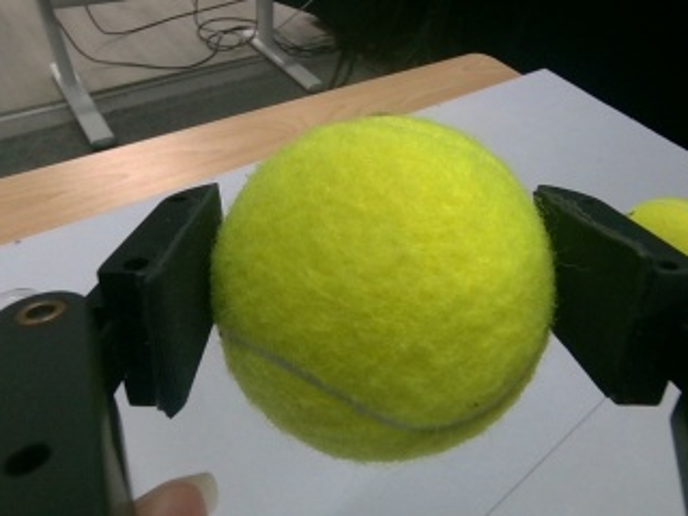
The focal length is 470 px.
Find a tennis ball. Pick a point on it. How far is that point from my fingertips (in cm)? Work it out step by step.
Where the fingertips would meet: at (366, 237), depth ≈ 10.8 cm
Tennis ball: at (381, 282), depth ≈ 5.9 cm
Ahead = object depth − fingertip depth = 5.9 − 10.8 = -4.9 cm
Right of the fingertips ≈ 0.0 cm
Down from the fingertips ≈ 0.8 cm
Straight-line distance = √(ahead² + right² + down²) = √((-4.9)² + 0.0² + 0.8²) = 5.0 cm
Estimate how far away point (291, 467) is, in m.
0.233
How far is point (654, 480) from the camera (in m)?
0.253
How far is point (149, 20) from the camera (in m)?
2.076
